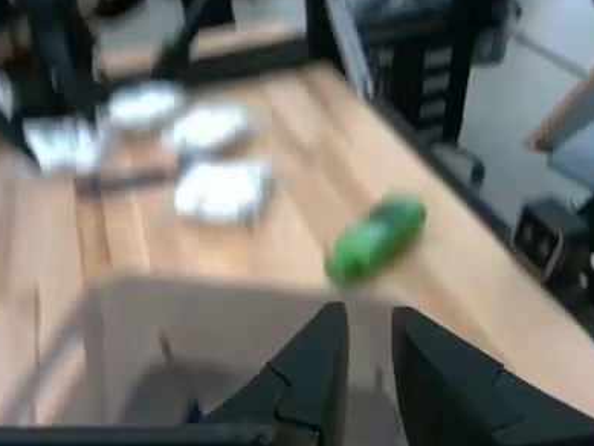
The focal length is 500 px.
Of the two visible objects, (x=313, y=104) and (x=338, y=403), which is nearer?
(x=338, y=403)

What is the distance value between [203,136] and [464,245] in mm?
285

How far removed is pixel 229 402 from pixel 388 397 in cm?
26.1

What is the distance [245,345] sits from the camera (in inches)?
12.53

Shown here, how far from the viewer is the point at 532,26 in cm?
276.6

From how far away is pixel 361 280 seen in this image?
382 mm

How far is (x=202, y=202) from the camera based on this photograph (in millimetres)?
446

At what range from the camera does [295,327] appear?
0.29m

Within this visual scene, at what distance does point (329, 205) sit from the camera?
454mm

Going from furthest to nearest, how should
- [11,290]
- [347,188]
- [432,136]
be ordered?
[432,136] > [347,188] > [11,290]

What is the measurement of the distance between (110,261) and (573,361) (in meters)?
0.36

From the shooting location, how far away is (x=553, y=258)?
338 mm

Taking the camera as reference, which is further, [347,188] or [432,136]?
[432,136]

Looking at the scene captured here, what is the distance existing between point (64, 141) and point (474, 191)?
0.43 meters

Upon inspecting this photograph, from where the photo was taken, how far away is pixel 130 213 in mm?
471

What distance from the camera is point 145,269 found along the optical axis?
0.41m

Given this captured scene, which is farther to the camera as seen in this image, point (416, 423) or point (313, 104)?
point (313, 104)

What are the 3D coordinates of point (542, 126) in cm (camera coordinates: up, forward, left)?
(40.5, 201.5, -102.8)

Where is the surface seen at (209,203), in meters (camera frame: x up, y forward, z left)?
(0.017, 0.444, 0.076)

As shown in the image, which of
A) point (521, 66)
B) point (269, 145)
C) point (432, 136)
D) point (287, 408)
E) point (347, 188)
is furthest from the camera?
point (521, 66)

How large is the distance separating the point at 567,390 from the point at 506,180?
1.64 meters

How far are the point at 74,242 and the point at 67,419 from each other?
0.637 feet

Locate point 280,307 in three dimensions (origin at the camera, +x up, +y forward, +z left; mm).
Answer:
(-49, 288, 9)
